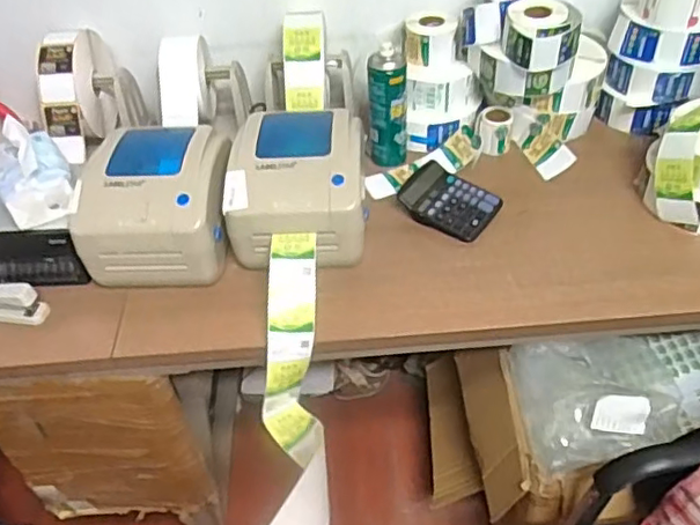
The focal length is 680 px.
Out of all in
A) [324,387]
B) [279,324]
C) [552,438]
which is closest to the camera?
[279,324]

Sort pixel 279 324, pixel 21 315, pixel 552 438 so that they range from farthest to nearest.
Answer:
pixel 552 438 > pixel 21 315 > pixel 279 324

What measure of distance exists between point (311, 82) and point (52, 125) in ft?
1.49

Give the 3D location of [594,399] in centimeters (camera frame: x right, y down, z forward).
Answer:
(42.5, 23.9, 117.8)

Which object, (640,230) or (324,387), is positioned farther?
(324,387)

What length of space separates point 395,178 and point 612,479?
23.67 inches

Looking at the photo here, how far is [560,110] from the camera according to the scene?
1.21 m

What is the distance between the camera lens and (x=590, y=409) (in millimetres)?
1180

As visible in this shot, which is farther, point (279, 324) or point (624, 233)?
point (624, 233)

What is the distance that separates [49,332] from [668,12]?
1.13 m

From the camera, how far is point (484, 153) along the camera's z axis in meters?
1.24

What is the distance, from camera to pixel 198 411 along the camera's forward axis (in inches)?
56.78

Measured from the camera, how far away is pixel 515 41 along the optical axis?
1.08 m

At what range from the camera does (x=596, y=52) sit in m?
1.23

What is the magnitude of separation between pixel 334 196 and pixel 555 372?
1.886ft

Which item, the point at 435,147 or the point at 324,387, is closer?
the point at 435,147

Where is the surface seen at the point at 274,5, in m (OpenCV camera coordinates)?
(-0.149, -0.509, 1.336)

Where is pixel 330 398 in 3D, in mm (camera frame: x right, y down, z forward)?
(-52, 359, 1785)

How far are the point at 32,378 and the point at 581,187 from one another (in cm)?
95.2

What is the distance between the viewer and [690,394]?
126.6cm

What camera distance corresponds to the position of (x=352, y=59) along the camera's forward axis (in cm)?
131.9

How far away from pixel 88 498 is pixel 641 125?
126.0 centimetres

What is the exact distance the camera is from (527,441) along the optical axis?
1.13m
